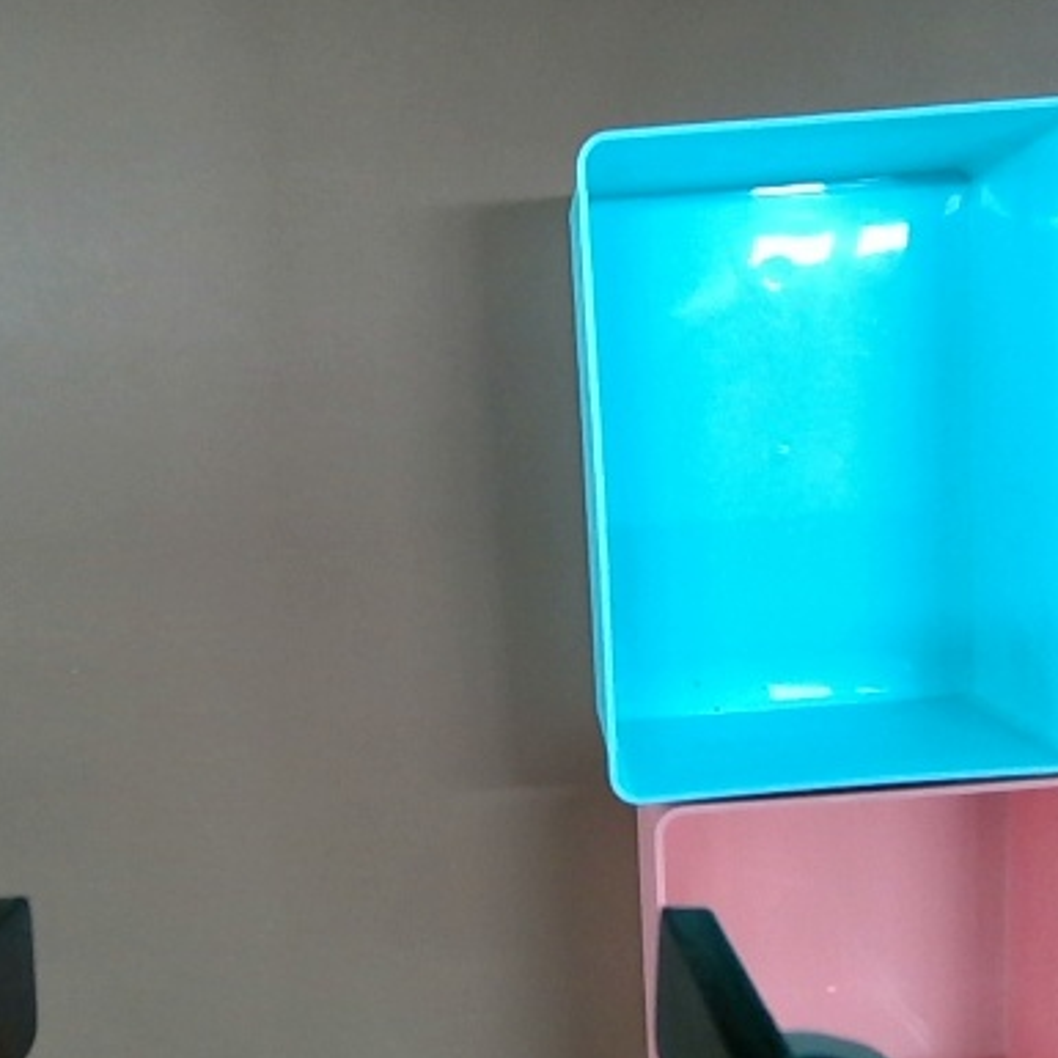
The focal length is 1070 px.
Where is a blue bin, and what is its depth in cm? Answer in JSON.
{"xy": [842, 311], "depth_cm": 58.8}
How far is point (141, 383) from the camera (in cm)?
59.7
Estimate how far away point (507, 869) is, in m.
0.631
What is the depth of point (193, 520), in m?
0.607
